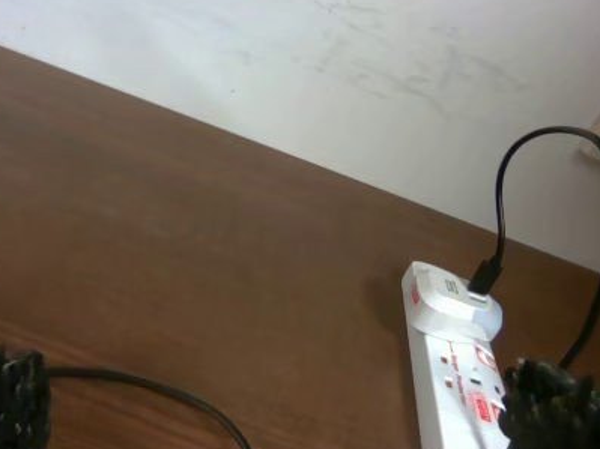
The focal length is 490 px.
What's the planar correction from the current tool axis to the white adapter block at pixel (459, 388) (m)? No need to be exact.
The sideways and vertical offset from the gripper's axis to the white adapter block at pixel (459, 388) is 0.12 meters right and 0.18 meters down.
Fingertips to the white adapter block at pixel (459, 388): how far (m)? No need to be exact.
Around 0.28 meters to the white adapter block at pixel (459, 388).
